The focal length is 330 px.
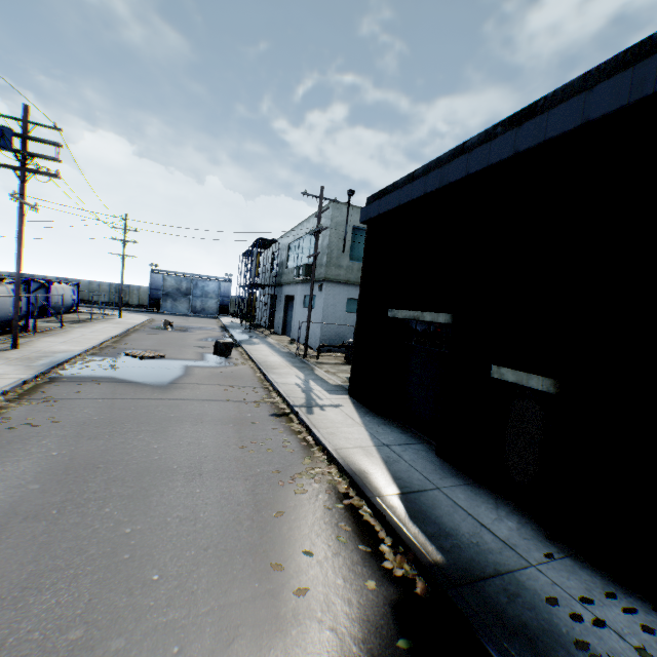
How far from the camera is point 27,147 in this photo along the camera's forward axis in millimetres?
13398

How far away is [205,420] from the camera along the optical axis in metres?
8.77

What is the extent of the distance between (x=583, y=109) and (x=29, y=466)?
9.82m

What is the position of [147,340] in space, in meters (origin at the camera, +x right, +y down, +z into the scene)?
(-11.73, 0.76, 21.27)

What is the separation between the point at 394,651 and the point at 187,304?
174ft

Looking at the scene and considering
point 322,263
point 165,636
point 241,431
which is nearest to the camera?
point 165,636

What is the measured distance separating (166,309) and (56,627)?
51823mm

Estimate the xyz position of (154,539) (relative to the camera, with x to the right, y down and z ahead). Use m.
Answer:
(-2.34, 2.83, 4.41)

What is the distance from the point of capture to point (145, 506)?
5.05 meters

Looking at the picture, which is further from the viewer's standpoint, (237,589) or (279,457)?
(279,457)

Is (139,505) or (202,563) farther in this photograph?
(139,505)

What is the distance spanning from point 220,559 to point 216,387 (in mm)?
8332

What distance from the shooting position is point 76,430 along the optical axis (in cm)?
737

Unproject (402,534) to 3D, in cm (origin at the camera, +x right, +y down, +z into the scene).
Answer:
(107, 297, 474)

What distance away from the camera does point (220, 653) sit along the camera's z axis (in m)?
3.09

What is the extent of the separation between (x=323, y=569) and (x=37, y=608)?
303 cm

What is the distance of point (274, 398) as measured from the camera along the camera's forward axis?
11383mm

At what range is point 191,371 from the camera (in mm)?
14141

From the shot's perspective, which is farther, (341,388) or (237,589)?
(341,388)

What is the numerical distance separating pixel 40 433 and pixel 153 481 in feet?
11.2

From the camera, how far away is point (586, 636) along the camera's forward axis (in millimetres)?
3434

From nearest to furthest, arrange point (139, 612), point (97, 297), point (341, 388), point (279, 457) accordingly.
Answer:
point (139, 612), point (279, 457), point (341, 388), point (97, 297)

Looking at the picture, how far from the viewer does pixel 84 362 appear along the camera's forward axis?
13.5 metres
